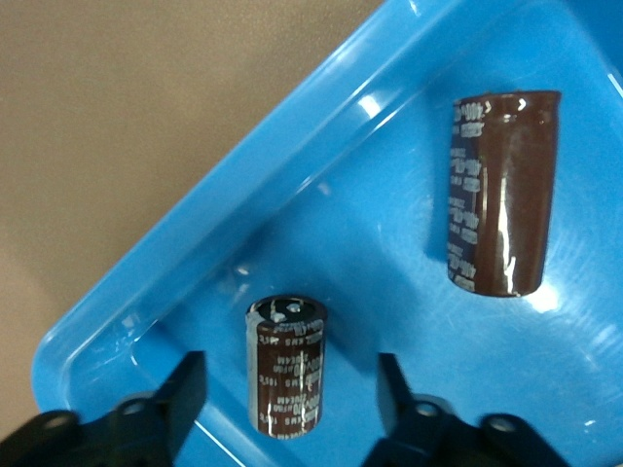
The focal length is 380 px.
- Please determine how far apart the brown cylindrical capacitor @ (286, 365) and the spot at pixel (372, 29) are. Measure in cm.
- Around 10.6cm.
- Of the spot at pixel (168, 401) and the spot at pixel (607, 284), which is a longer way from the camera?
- The spot at pixel (607, 284).
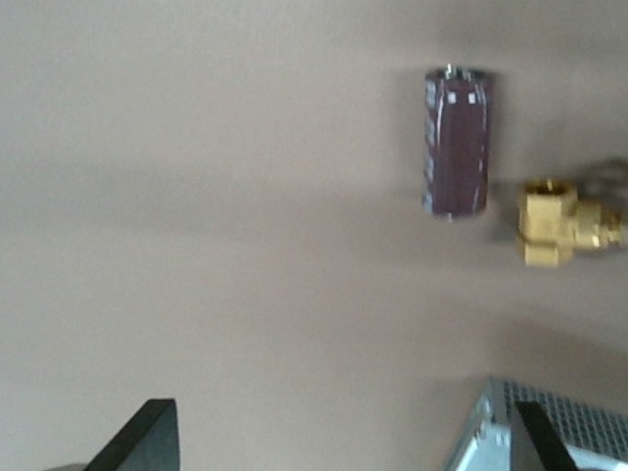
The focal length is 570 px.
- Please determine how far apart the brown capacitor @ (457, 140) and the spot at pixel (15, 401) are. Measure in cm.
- Around 33.5cm.
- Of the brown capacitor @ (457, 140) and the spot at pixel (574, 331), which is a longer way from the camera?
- The spot at pixel (574, 331).
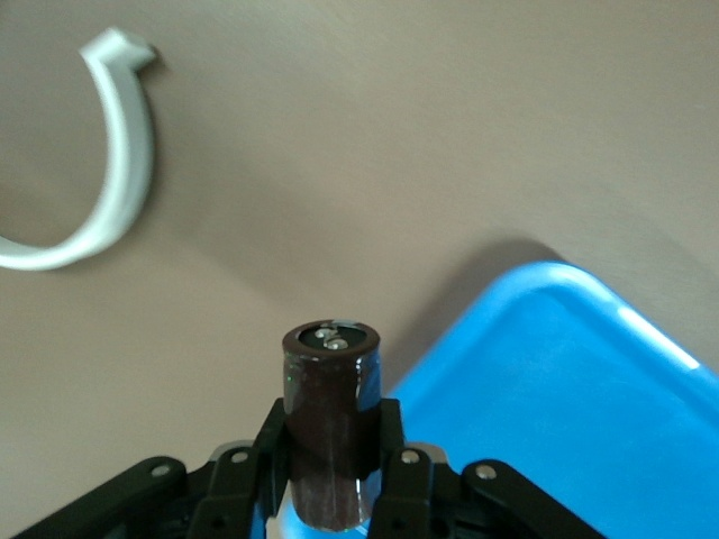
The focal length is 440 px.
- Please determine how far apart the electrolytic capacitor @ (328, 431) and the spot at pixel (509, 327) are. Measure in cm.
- Around 16.7cm.
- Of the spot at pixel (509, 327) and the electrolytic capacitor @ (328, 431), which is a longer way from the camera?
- The spot at pixel (509, 327).
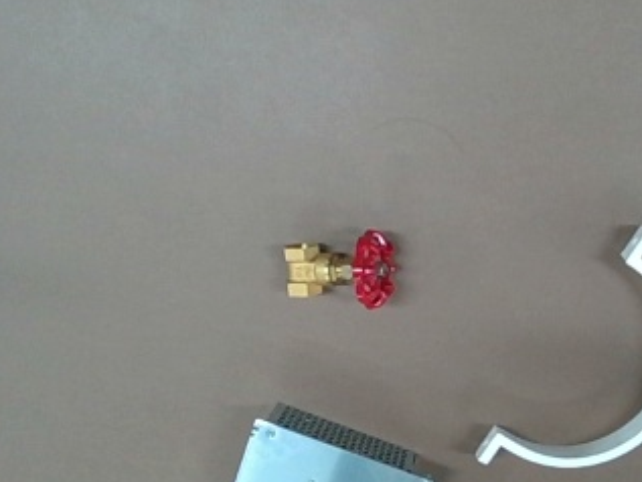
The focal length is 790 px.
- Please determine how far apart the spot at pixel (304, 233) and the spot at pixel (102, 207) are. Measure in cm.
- Around 14.2cm.
